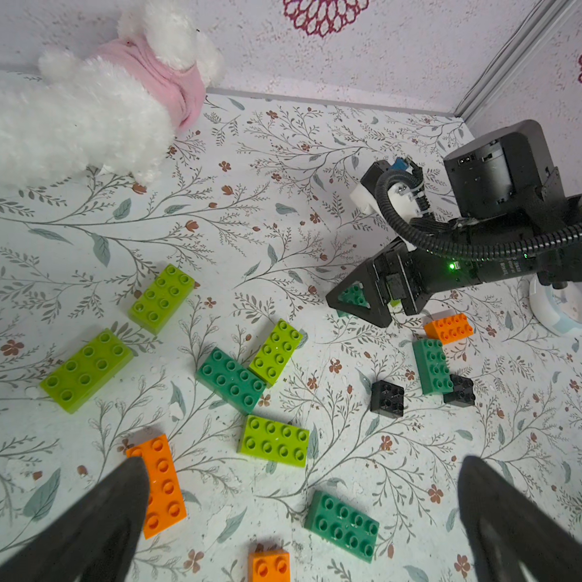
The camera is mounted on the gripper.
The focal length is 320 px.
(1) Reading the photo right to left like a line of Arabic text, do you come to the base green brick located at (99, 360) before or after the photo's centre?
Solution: after
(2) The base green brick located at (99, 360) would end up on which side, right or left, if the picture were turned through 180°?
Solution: right
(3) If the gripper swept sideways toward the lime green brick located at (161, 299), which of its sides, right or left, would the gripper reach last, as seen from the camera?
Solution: left
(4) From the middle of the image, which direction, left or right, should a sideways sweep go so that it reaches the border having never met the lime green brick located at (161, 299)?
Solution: right
